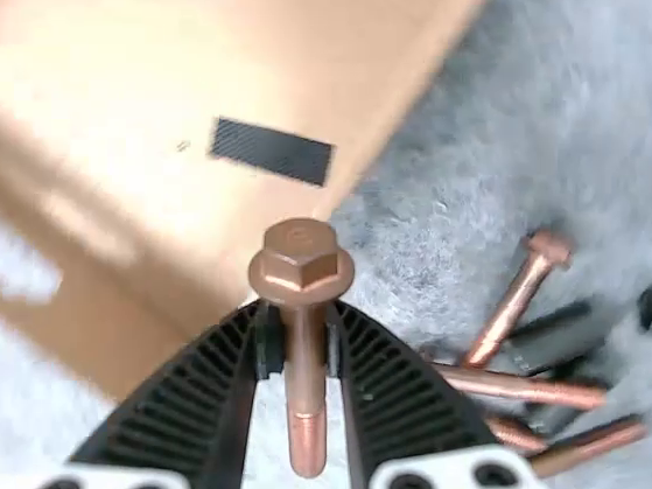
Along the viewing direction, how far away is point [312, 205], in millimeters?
about 214 millimeters
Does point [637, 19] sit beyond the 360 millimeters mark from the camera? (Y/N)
N
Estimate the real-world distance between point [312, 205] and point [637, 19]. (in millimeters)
about 134 millimeters
